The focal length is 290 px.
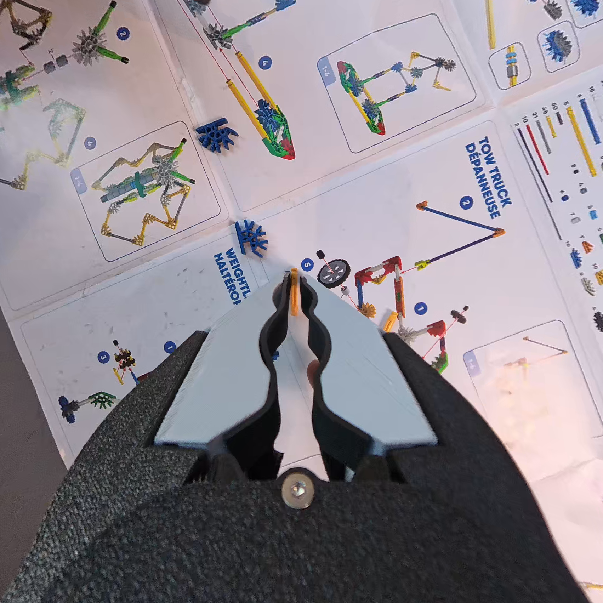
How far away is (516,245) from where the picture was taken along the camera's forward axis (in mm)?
150

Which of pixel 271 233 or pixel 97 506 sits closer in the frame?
pixel 97 506

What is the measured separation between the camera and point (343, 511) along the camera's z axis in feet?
0.159

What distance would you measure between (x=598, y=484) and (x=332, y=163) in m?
0.219

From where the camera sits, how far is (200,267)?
0.157 metres

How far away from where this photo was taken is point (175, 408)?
7.0 cm

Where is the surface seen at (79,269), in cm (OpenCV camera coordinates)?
(-12.5, -1.8, 15.9)

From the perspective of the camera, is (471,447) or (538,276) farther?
(538,276)

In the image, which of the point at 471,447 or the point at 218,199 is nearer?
the point at 471,447

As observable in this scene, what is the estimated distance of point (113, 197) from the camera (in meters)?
0.157

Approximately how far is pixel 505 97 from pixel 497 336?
0.401 feet

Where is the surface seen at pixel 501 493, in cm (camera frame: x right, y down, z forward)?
(3.9, 3.7, 5.5)

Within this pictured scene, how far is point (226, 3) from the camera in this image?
0.153 m

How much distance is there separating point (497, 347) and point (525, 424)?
43 millimetres

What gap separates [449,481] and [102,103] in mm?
223

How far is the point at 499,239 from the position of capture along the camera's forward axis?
15.0 centimetres

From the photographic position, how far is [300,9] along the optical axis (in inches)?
5.98

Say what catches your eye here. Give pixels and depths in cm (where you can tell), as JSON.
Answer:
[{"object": "small orange rod", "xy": [294, 291]}, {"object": "blue snowflake-shaped connector", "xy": [251, 238], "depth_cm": 15.1}, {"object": "large white instruction sheet", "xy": [325, 196], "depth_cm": 15.3}]
